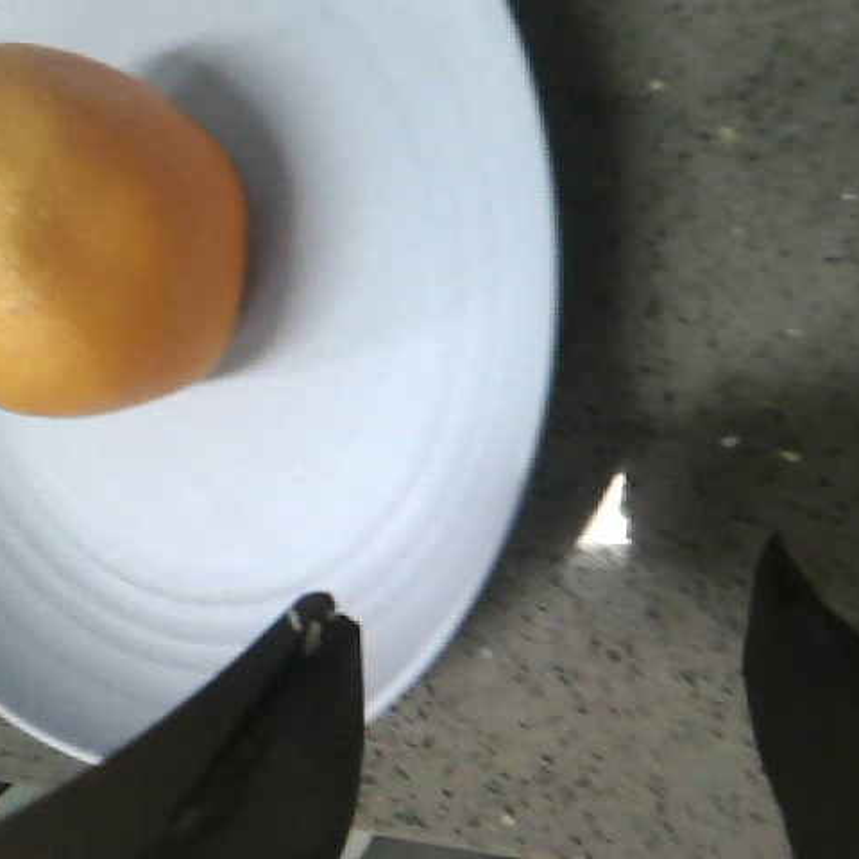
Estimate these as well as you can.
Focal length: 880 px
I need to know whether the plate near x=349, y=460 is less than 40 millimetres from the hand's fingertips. No.
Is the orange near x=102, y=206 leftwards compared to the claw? Yes.
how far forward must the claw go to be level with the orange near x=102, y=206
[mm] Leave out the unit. 65
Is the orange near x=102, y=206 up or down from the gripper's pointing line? up
